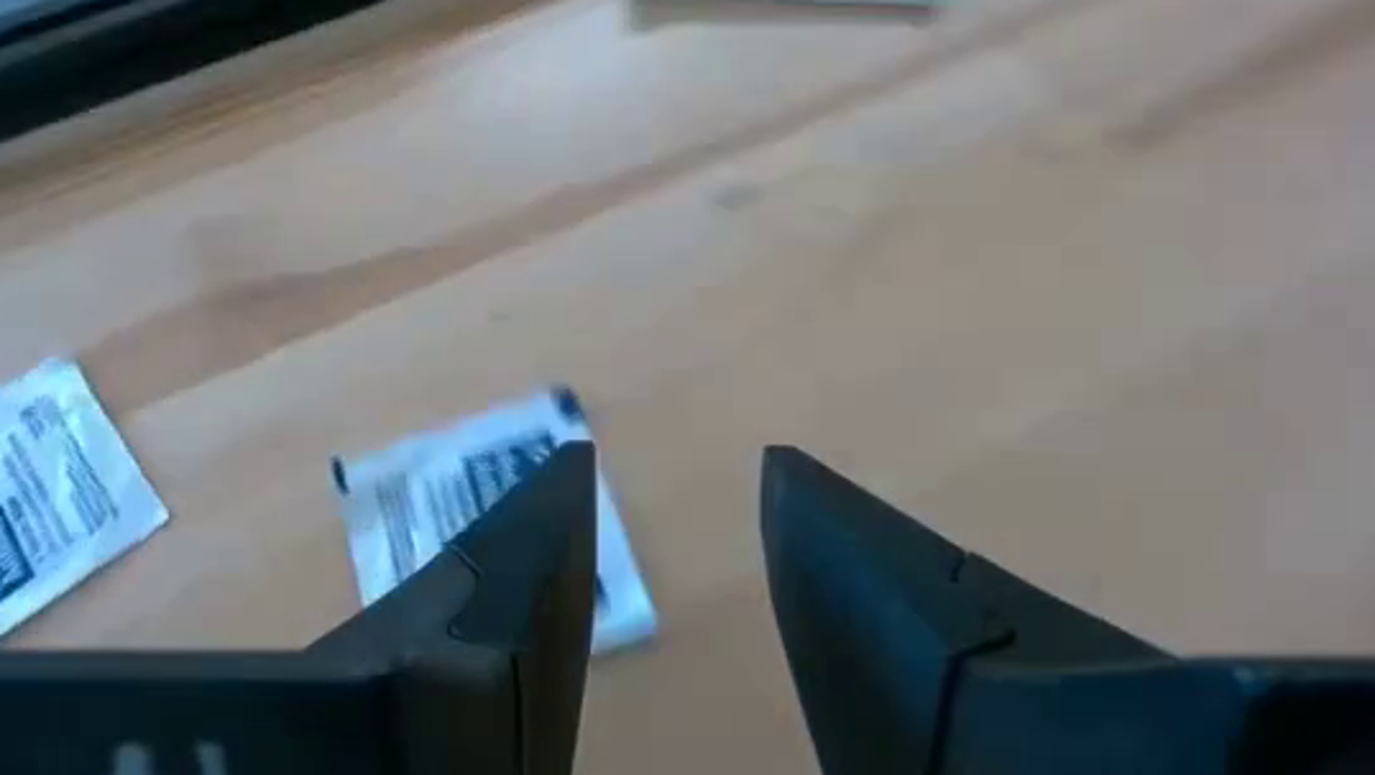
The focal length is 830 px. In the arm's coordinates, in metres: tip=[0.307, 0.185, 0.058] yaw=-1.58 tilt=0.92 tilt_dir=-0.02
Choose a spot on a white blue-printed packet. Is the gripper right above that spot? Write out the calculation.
White blue-printed packet: at (6, 502)
Going straight down, the gripper lands at: (667, 605)
Offset right in the image ~ -0.137 m
Offset up in the image ~ 0.022 m
Image right, in the arm's axes = (cos(yaw), sin(yaw)) = (cos(-1.58), sin(-1.58)) = (-0.009, -1.000)
Image up, in the arm's axes = (-sin(yaw), cos(yaw)) = (1.000, -0.009)
Move = offset right * image right + offset up * image up = -0.137 * (-0.009, -1.000) + 0.022 * (1.000, -0.009) = (0.023, 0.137) m
Goal = tip + move = (0.307, 0.185) + (0.023, 0.137) = (0.330, 0.322) m
Length of the move = sqrt(0.023**2 + 0.137**2) = 0.139 m
Lined up (within 0.02 m)? 0.139 >= 0.02, so no
